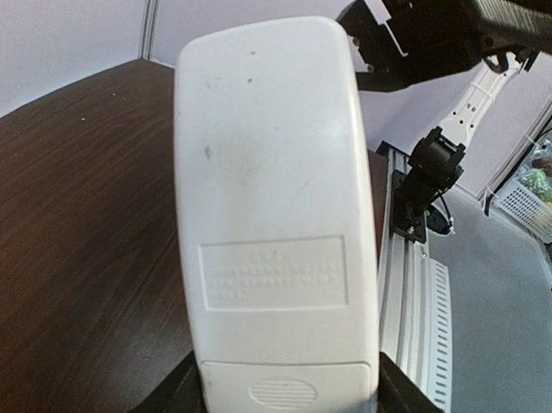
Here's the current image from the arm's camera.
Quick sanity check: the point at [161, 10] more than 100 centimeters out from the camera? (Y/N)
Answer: N
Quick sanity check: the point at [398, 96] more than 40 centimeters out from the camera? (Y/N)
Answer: Y
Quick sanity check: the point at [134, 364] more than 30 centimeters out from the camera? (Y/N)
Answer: N
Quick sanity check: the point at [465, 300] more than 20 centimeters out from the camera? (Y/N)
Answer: Y
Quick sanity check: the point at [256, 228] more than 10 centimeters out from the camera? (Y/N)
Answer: N
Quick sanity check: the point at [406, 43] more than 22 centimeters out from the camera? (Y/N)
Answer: N
